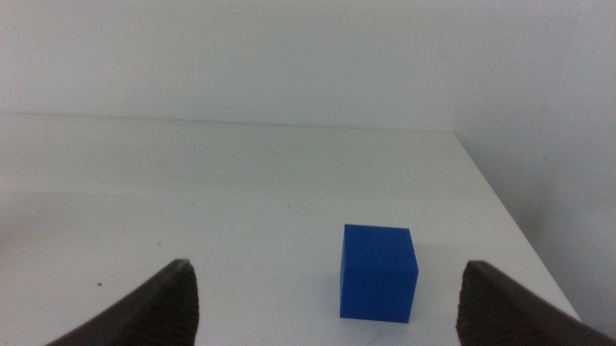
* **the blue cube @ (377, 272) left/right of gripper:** right
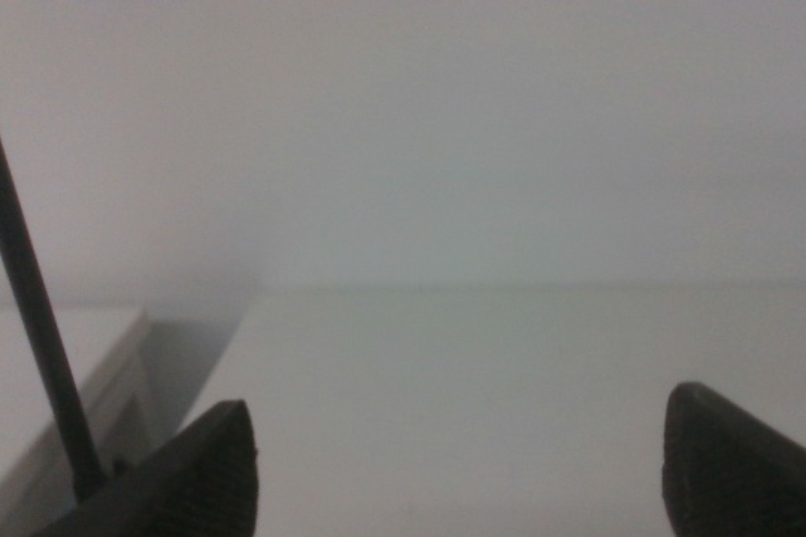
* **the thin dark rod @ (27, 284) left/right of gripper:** left
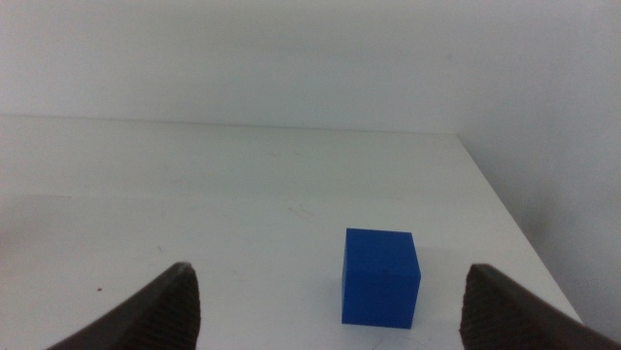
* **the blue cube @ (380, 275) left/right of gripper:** right
